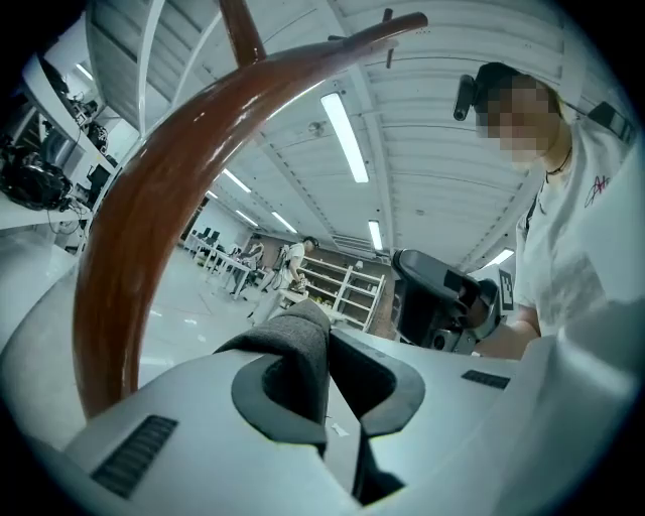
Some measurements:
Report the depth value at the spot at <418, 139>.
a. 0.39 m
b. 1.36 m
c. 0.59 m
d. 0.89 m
b
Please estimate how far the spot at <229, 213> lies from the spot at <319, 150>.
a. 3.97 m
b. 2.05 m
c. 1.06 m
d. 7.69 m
a
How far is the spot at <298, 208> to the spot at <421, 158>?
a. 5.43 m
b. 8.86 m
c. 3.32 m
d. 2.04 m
c
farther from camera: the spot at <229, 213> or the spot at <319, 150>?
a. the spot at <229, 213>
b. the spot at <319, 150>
a
